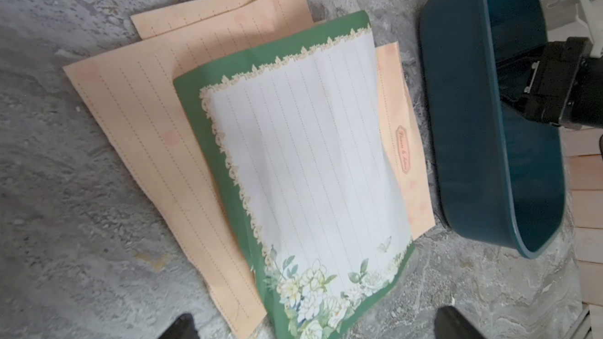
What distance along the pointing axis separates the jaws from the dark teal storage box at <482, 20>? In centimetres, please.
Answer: 18.1 cm more.
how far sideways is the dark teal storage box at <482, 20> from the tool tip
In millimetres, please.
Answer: Roughly 122 mm right.
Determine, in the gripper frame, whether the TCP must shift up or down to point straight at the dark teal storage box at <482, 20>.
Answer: Go up.
